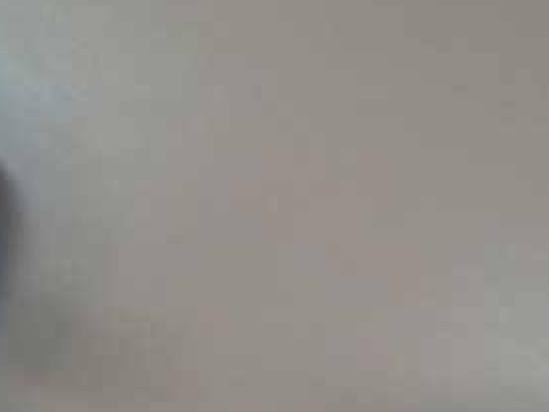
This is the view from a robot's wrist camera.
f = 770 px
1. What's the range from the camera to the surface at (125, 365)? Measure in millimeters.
308 millimeters
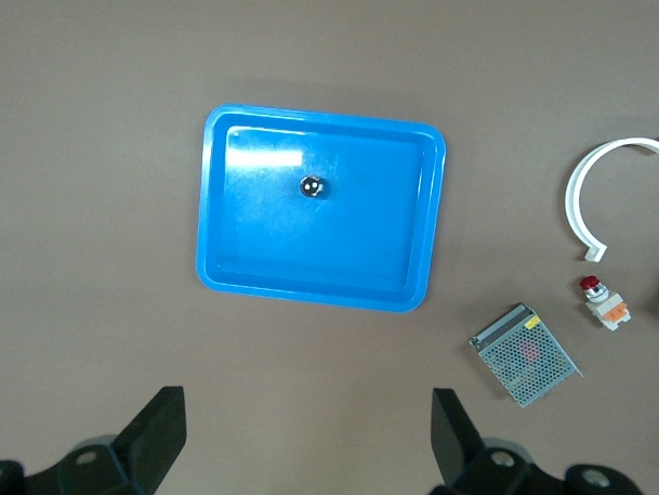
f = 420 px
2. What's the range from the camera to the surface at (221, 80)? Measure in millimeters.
599 millimeters
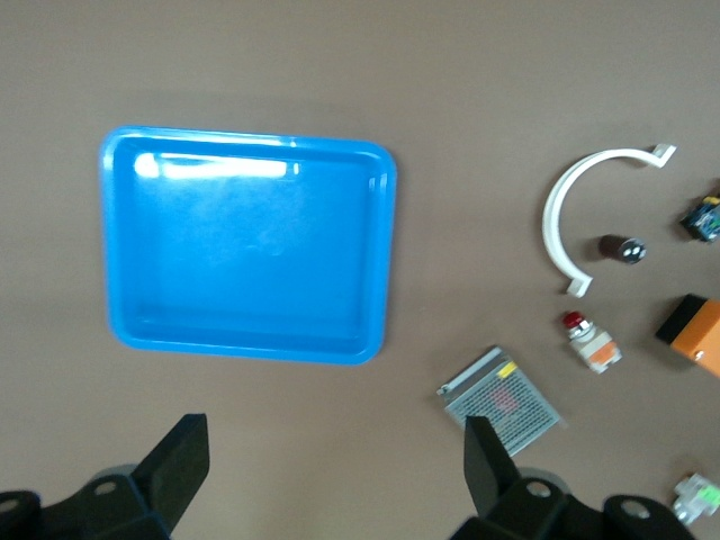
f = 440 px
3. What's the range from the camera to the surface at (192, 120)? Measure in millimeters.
506 millimeters
